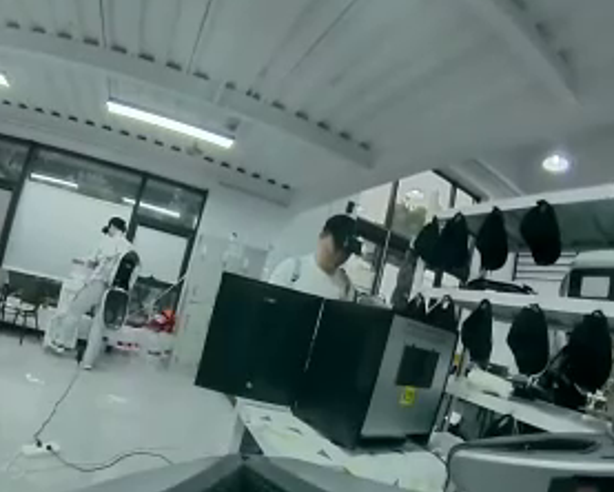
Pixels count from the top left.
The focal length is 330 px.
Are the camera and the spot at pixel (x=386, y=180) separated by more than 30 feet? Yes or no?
No

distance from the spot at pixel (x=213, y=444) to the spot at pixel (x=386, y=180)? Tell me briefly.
It's about 10.8 feet.

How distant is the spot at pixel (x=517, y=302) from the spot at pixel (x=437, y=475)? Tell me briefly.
Roughly 2.4 feet.

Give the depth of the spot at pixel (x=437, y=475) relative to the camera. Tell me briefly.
Approximately 3.4 feet.

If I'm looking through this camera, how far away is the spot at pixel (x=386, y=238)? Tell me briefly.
Somewhere near 20.7 feet.

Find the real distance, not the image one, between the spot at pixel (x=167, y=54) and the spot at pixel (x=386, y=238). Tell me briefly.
It's about 15.9 feet.

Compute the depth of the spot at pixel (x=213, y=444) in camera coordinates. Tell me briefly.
Estimated at 6.8 feet.

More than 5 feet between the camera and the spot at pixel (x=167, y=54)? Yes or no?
Yes

